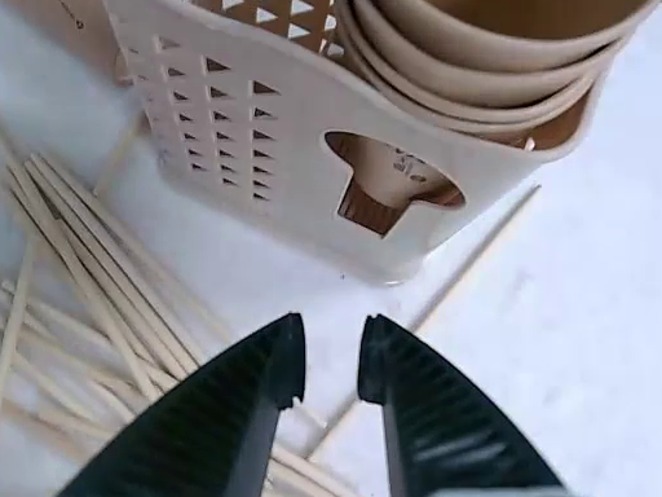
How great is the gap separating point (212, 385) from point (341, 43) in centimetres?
9.3

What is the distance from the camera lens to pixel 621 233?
326mm

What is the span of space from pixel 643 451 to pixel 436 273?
0.134m

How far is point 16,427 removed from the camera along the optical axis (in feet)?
0.848

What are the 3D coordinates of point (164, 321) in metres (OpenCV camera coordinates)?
(-0.079, 0.035, 0.277)

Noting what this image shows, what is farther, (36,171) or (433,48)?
(36,171)

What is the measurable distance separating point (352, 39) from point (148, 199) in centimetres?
18.1

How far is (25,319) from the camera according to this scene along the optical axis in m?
0.270

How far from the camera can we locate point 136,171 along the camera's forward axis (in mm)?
299

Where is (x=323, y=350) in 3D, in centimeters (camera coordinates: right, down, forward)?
(-0.3, 5.0, 28.7)

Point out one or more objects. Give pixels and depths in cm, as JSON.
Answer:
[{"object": "basket", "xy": [246, 145], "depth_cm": 21.5}]

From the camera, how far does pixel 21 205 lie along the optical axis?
28.7 centimetres

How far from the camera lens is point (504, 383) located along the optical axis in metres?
0.294

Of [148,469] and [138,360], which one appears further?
[138,360]

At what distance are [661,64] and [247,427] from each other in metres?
0.367

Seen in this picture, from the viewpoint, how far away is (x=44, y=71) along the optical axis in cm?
31.1

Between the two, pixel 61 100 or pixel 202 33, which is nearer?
pixel 202 33

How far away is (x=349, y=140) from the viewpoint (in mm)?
193
